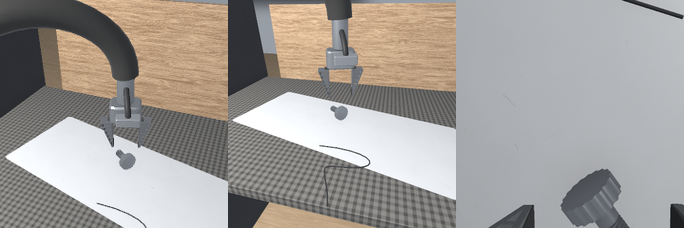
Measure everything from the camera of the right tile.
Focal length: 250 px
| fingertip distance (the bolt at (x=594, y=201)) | 6 centimetres |
